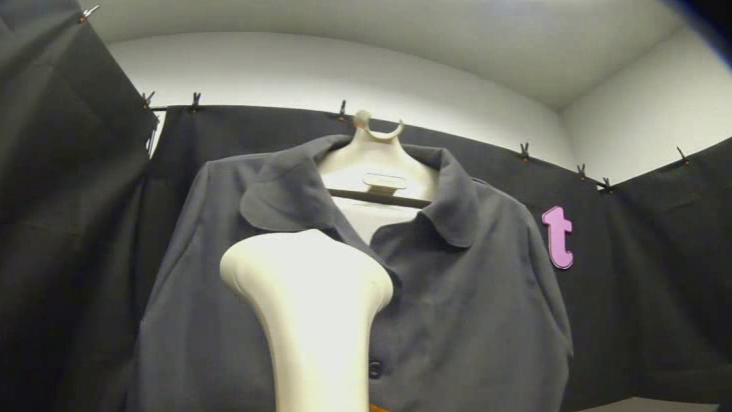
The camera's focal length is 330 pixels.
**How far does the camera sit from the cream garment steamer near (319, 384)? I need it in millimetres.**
99 mm.

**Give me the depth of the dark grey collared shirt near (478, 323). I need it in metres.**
Estimated at 0.295 m.

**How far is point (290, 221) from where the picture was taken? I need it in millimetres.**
It's 300 mm away.

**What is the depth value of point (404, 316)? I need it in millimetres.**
The depth is 280 mm.

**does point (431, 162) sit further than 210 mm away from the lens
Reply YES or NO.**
YES

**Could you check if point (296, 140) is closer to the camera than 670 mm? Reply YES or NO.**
NO

